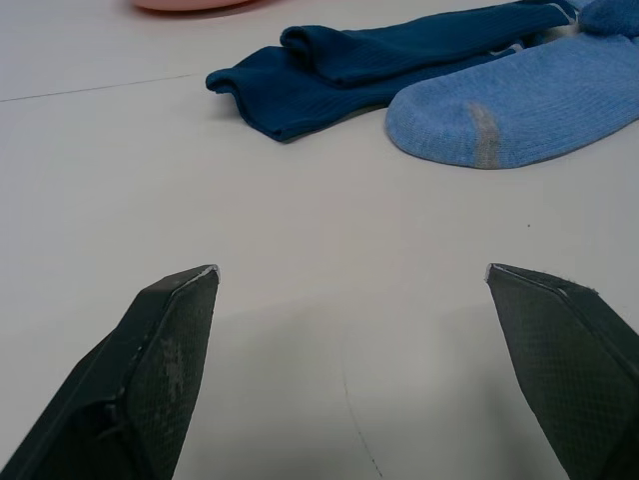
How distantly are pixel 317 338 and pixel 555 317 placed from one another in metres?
0.069

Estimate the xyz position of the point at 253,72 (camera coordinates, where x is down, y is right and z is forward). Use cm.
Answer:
(-9.9, -3.9, 23.3)

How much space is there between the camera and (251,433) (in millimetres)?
103

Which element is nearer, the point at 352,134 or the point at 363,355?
the point at 363,355

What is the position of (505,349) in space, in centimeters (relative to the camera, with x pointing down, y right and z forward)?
(3.1, 5.3, 11.2)

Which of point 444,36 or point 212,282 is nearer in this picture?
point 212,282

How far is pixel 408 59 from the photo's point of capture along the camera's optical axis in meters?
0.246

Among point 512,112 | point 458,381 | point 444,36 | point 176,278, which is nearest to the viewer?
point 176,278

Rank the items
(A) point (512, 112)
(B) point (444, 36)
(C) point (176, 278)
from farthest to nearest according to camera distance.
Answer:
(B) point (444, 36) > (A) point (512, 112) > (C) point (176, 278)

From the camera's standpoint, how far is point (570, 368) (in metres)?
0.069

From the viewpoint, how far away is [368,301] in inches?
5.13

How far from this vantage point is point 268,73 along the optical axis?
23.4 cm

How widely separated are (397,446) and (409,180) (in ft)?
0.377

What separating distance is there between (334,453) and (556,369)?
58mm

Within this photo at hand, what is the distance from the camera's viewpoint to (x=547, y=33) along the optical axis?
0.272 metres

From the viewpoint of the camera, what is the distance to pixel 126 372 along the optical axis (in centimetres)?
5.8

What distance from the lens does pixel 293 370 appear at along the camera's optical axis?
0.116 m

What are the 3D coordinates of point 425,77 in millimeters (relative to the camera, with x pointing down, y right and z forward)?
(-100, 65, 240)

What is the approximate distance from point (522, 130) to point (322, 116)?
4.03 inches

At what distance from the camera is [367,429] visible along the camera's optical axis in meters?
0.104

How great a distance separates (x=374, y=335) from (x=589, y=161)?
0.138 m

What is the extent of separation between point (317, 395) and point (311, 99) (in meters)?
0.171

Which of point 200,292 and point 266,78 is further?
point 266,78
